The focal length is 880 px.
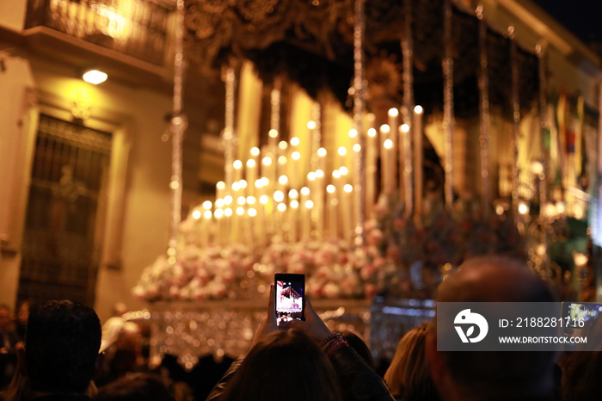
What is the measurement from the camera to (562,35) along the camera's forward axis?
60.0ft

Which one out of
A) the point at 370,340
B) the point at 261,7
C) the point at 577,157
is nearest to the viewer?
the point at 370,340

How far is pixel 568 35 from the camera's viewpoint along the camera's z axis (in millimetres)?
18641

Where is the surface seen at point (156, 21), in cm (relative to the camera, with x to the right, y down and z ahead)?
(-165, -205, 1012)

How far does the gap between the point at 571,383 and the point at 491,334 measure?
756mm

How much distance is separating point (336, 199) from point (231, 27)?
212 cm

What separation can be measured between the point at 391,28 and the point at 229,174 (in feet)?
6.67

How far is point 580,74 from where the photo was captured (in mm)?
19422

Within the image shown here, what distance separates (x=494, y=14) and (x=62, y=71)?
27.6ft

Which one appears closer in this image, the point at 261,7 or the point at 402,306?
the point at 402,306

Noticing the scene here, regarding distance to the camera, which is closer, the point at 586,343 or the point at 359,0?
the point at 586,343

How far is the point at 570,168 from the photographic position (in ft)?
56.8

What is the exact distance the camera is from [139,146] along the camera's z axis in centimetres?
1057

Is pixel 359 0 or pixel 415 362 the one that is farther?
pixel 359 0

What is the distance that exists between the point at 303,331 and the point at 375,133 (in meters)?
5.64

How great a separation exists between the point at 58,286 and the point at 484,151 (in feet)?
16.0

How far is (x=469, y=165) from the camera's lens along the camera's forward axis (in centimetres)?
1411

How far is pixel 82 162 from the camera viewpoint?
10.1m

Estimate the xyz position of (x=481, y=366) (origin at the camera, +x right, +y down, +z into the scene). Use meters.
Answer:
(0.30, 0.27, 1.46)

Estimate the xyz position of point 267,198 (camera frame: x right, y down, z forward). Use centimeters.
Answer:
(-29, -2, 768)

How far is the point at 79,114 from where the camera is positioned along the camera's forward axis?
390 inches

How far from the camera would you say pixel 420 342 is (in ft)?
9.52

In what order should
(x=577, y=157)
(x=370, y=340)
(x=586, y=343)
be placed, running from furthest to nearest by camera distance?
(x=577, y=157), (x=370, y=340), (x=586, y=343)
